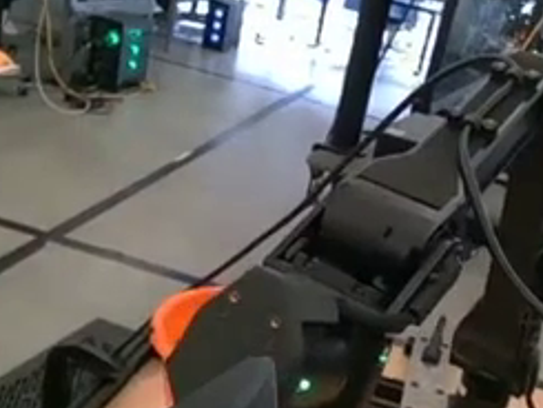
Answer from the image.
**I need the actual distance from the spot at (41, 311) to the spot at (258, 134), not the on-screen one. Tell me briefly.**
2.58 meters or so.

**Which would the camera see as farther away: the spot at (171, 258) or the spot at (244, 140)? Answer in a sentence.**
I'd go with the spot at (244, 140).

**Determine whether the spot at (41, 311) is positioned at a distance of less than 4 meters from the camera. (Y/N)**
Y.

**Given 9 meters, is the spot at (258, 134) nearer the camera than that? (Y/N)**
Y.

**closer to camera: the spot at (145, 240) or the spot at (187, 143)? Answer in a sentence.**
That would be the spot at (145, 240).

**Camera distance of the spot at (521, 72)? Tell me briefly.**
Roughly 0.47 meters from the viewpoint.

